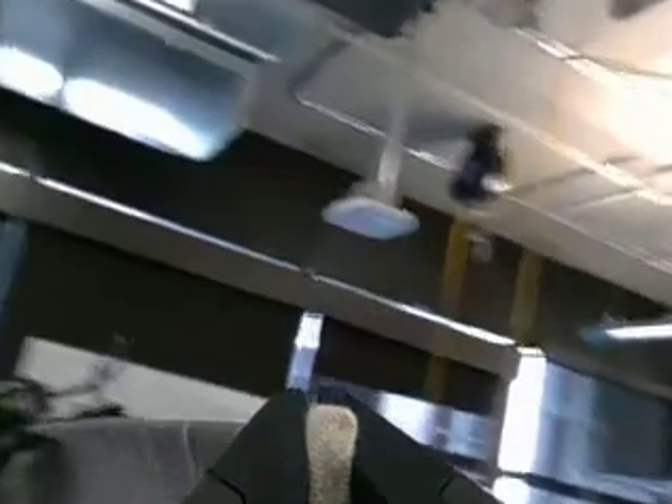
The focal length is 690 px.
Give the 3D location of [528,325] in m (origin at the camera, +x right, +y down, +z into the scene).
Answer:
(1.006, 0.396, 3.768)

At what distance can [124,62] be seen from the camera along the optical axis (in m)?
2.386

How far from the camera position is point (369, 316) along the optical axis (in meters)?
3.443

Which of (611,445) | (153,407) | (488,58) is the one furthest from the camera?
(611,445)

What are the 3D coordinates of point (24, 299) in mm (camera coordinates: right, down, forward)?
(-1362, 205, 2841)

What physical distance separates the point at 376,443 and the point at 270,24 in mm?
2261

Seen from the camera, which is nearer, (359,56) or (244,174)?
(359,56)

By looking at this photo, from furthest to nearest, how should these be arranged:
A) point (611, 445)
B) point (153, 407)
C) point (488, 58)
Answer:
point (611, 445) → point (153, 407) → point (488, 58)

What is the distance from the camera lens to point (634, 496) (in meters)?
3.763

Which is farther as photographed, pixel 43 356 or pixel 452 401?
pixel 452 401

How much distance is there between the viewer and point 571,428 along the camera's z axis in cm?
375.4

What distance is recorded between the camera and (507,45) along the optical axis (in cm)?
238.0

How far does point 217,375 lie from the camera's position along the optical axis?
3152 millimetres

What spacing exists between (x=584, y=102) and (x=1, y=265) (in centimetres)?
239.1

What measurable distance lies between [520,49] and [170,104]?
4.088 ft

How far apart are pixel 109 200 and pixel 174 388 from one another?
906mm

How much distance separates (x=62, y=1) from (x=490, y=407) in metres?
2.781

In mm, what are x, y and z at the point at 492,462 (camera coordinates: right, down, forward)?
(805, 1103, 3620)

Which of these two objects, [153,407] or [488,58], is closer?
[488,58]

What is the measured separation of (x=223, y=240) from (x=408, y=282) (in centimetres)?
98.4

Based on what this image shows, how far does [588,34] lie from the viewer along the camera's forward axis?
2.289 m

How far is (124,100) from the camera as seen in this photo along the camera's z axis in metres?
2.602

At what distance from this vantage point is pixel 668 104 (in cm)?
256.4
